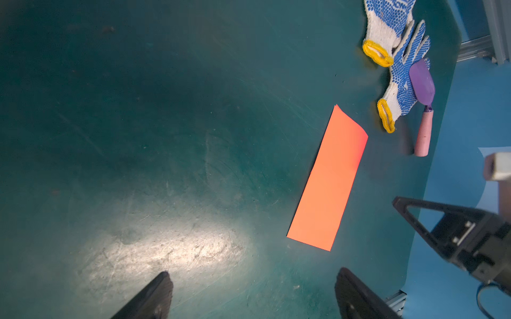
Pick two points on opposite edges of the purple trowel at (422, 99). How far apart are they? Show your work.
Physical size ≈ 20.1 cm
Endpoints: (420, 59), (427, 154)
Size in the image = √((427 - 420)² + (154 - 59)²) = 95 px
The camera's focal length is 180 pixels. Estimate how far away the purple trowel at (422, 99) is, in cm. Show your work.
Depth = focal length · physical size / size in the image = 180 · 20.1 / 95 = 38.1 cm
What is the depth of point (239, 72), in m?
0.184
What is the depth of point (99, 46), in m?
0.128
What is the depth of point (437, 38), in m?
0.407
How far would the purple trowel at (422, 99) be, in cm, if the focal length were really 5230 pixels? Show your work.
Depth = focal length · physical size / size in the image = 5230 · 20.1 / 95 = 1106.6 cm
